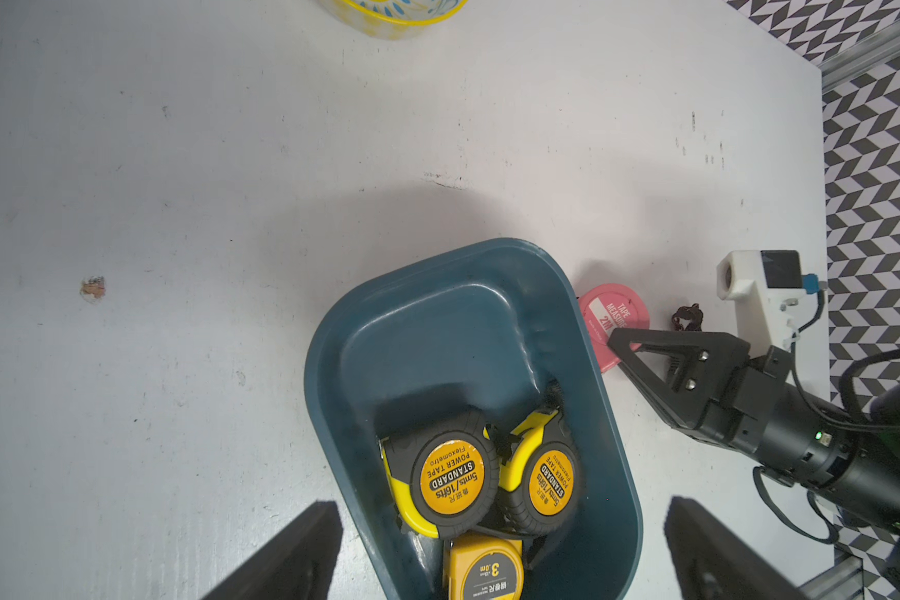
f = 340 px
tool tip to the small pink tape measure along axis = 0.202 m
the small pink tape measure lateral offset = right by 0.116 m
